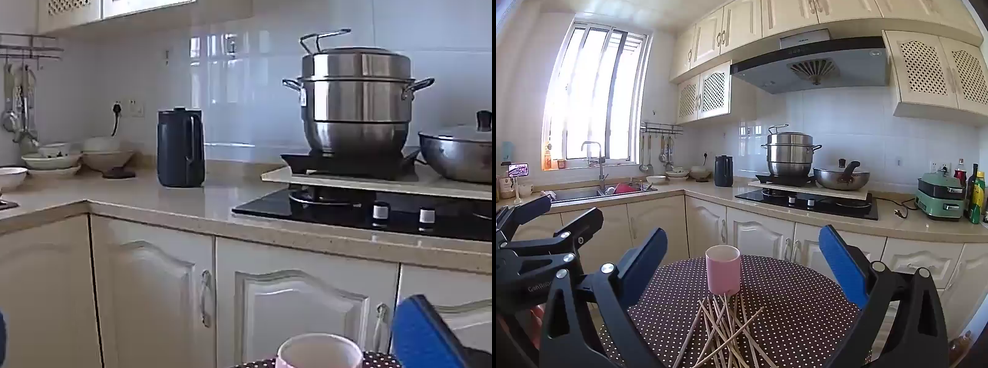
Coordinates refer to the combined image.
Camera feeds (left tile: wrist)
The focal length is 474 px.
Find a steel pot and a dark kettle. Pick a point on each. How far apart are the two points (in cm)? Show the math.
Steel pot: at (355, 102), depth ≈ 101.5 cm
Dark kettle: at (180, 148), depth ≈ 138.8 cm
Difference in the image plane ≈ 41.5 cm
Depth difference = 138.8 - 101.5 = 37.3 cm
Distance = sqrt(difference in the image plane^2 + depth difference^2) = sqrt(41.5^2 + 37.3^2) = 55.8 cm
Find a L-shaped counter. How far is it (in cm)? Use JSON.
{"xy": [164, 209], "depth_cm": 112.1}
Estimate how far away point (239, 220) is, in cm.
101.0
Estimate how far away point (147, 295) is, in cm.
117.9
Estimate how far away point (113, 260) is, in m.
1.232
